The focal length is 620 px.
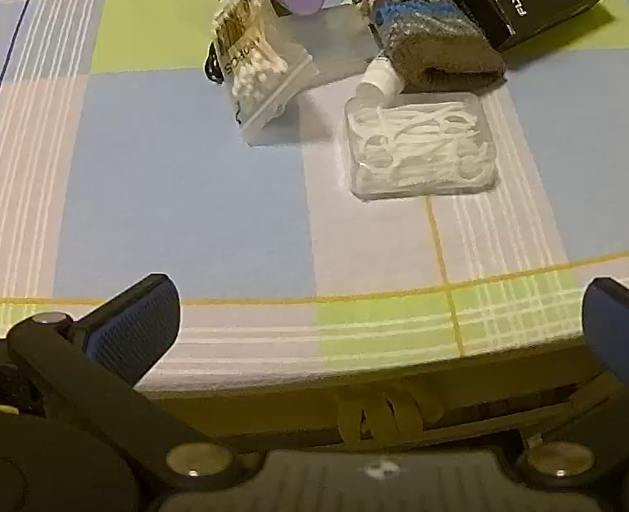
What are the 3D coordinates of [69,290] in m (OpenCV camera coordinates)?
(-0.138, 0.024, 0.330)

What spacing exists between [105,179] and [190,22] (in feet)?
0.481

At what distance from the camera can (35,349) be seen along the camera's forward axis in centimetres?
9.0

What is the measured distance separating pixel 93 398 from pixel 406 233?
10.45 inches

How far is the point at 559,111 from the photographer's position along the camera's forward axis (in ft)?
1.199

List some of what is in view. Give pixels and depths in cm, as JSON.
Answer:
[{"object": "striped knitted sock", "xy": [414, 12], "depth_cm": 35.8}, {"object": "checked tablecloth", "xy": [149, 170], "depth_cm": 36.7}]

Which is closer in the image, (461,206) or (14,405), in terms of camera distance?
(14,405)

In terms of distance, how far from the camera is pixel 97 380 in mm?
83

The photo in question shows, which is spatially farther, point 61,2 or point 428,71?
point 61,2

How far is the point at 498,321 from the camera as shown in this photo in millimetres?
299

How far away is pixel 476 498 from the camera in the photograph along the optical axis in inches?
2.31

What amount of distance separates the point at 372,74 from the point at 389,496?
344 millimetres

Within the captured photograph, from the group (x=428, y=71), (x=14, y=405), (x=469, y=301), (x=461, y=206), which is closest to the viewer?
(x=14, y=405)

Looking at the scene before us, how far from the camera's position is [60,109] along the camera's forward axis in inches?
15.28

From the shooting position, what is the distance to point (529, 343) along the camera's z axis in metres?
0.295

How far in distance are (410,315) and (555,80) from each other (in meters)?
0.198

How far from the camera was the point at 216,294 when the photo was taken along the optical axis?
33.1cm

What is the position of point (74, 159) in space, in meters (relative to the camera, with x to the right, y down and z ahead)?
(-0.153, -0.055, 0.369)
